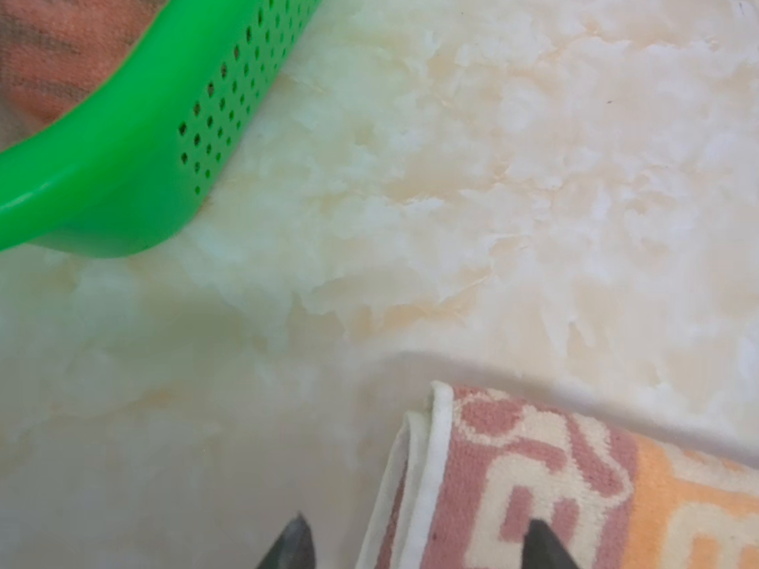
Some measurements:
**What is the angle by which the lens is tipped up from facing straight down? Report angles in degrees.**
17

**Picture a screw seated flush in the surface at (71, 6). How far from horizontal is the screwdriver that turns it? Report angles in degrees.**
36

